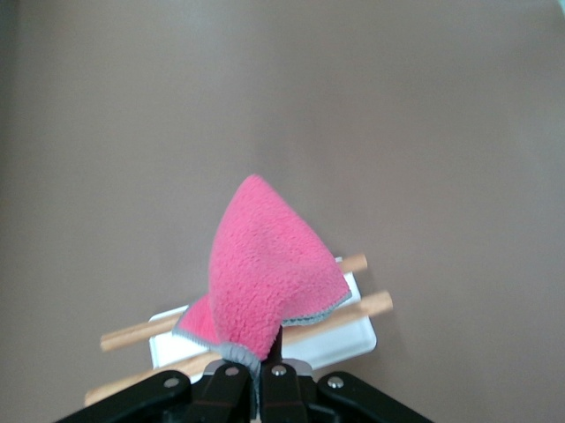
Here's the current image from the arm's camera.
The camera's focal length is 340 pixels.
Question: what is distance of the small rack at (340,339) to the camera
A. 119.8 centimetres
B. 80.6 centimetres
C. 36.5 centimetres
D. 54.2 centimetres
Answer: C

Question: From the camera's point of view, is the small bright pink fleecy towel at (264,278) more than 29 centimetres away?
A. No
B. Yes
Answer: A

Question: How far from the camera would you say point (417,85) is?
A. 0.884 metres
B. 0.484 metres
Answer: B

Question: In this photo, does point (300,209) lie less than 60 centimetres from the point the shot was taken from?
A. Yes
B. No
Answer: A

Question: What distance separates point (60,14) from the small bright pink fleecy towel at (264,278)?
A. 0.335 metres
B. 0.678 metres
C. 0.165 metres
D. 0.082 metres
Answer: B

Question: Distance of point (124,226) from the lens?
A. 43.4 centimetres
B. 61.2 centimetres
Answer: A

